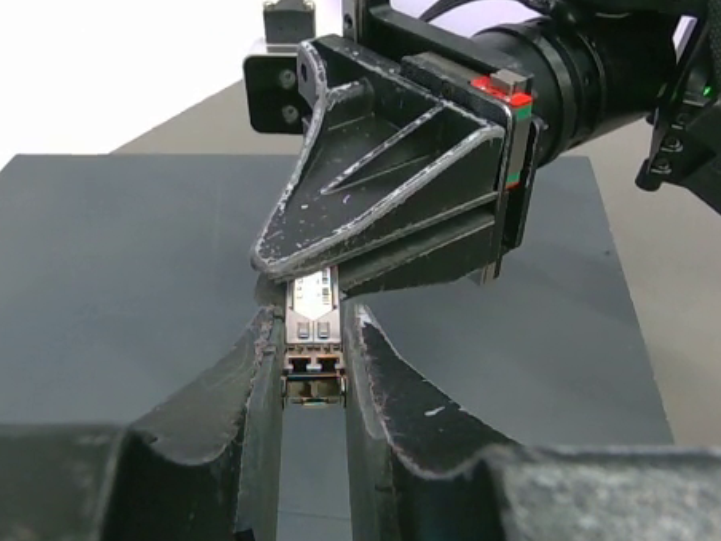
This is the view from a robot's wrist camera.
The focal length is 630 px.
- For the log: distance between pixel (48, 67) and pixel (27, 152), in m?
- ~0.077 metres
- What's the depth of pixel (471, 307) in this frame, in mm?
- Depth: 341 millimetres.
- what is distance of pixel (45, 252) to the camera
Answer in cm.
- 39.3 centimetres.
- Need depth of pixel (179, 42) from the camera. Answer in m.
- Somewhere near 0.604 metres.
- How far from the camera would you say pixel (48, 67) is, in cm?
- It's 51.0 centimetres away.
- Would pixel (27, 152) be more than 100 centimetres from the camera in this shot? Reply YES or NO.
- NO
